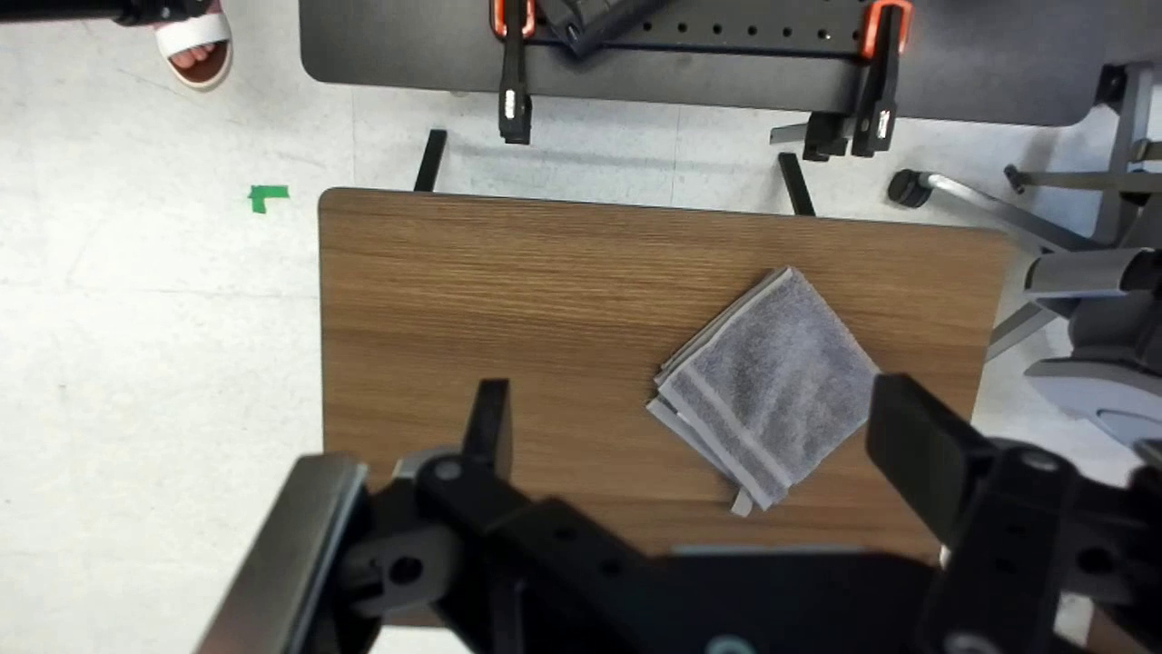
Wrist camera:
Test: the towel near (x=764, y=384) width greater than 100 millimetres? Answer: Yes.
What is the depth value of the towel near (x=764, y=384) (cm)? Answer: Approx. 61.4 centimetres.
